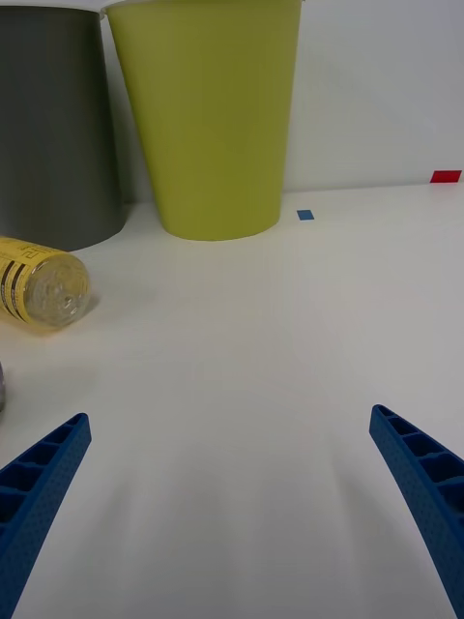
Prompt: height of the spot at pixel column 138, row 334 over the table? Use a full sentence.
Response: The spot at pixel column 138, row 334 is 0.0cm above the table.

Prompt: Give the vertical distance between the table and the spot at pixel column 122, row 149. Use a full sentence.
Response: Measured up from the table, the spot at pixel column 122, row 149 is at 8.1cm.

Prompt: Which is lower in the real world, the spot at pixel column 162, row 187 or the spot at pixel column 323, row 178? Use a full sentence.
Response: Of the spot at pixel column 162, row 187 and the spot at pixel column 323, row 178, the spot at pixel column 323, row 178 is lower.

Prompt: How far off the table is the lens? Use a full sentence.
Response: The lens's height over the table is 17.9cm.

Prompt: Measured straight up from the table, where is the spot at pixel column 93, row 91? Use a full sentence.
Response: The spot at pixel column 93, row 91 is 16.0cm above the table.

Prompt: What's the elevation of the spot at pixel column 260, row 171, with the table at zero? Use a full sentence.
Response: Relative to the table, the height of the spot at pixel column 260, row 171 is 7.4cm.

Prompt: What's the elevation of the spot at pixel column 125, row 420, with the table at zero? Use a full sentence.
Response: Relative to the table, the height of the spot at pixel column 125, row 420 is 0.0cm.

